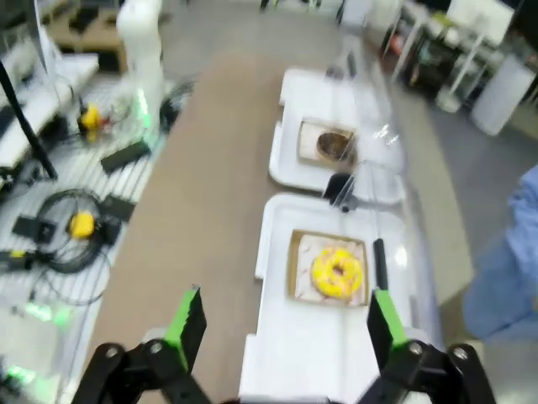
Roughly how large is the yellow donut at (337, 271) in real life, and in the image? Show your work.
Real size ≈ 9.3 cm
Edges: (316, 257), (357, 290)
Size in the image = √((357 − 316)² + (290 − 257)²) = 53 px
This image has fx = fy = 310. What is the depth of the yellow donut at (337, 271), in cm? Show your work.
Depth = focal length × real size ÷ size in the image = 310 × 9.3 ÷ 53 = 54.4 cm
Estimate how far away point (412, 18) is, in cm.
279.3
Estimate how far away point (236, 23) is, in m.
2.995
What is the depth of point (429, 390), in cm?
8.3
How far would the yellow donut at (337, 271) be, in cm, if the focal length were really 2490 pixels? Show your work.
Depth = focal length × real size ÷ size in the image = 2490 × 9.3 ÷ 53 = 436.9 cm
